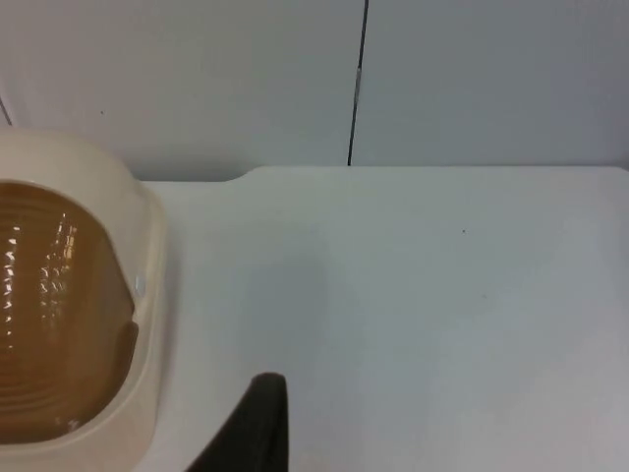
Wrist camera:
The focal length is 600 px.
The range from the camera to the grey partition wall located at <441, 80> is 26 in.
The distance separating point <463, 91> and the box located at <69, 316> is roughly 19 in.
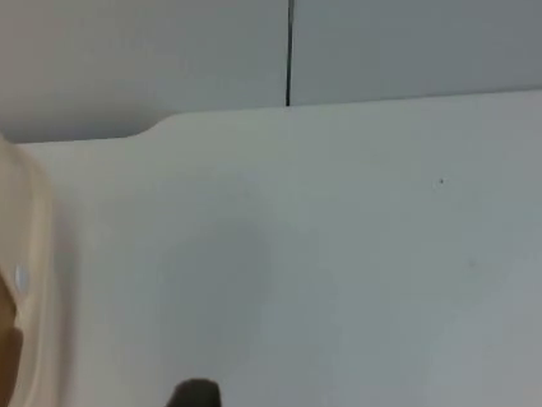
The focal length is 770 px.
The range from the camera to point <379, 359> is 23 in.
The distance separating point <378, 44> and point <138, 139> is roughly 9 in.
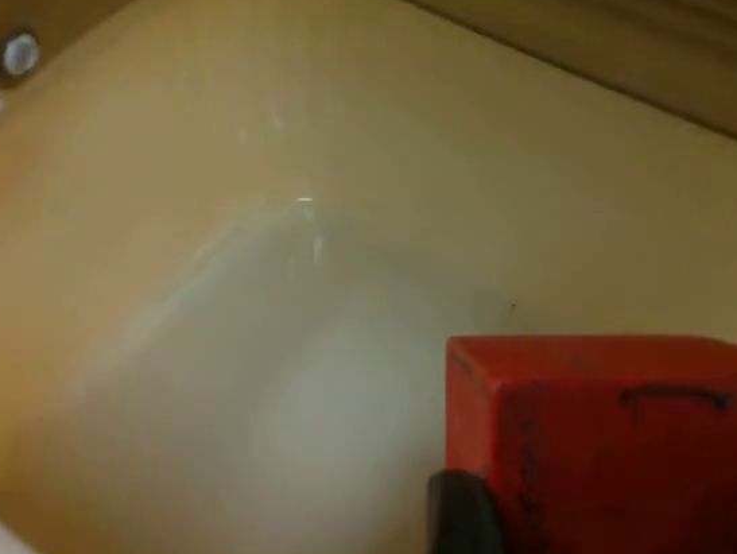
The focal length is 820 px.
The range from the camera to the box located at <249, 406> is 13 in.
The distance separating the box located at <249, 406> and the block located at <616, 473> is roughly 10 in.
